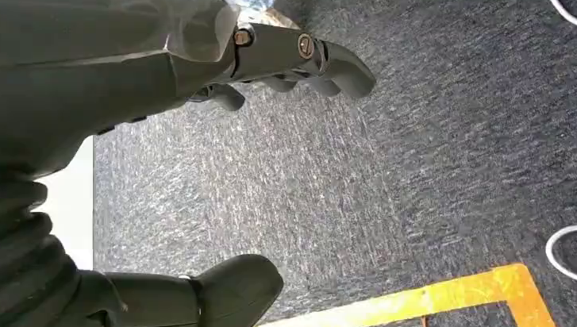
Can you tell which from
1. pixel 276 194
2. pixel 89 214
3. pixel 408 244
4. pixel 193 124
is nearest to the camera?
pixel 408 244

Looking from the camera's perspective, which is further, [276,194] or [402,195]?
[276,194]

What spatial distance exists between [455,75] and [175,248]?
801 mm

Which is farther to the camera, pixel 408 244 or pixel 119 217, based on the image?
pixel 119 217

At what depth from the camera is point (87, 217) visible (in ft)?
4.031

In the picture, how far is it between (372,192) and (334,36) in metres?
0.367

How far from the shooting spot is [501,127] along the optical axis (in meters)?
0.540

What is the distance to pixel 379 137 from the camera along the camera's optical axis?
0.660 meters

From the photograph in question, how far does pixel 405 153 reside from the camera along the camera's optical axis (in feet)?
2.041

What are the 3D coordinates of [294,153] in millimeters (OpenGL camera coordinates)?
(14, 22, -769)

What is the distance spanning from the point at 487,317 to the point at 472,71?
39.8 centimetres

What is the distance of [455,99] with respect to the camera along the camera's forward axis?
59.1 cm

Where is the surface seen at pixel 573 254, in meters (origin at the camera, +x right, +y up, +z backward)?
(0.389, -0.124, -0.457)

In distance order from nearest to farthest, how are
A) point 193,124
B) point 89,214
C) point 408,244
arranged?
point 408,244 < point 193,124 < point 89,214

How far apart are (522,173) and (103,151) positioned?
4.309 ft

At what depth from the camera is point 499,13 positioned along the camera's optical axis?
58.1 centimetres

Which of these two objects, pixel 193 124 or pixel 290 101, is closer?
pixel 290 101

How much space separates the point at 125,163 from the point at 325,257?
0.843 m

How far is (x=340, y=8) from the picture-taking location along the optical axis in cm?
78.2

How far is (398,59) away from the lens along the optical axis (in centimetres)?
67.2

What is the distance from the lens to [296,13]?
2.808 feet

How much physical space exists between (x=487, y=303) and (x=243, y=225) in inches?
20.39

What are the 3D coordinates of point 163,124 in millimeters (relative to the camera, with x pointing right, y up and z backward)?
(-401, 126, -1095)
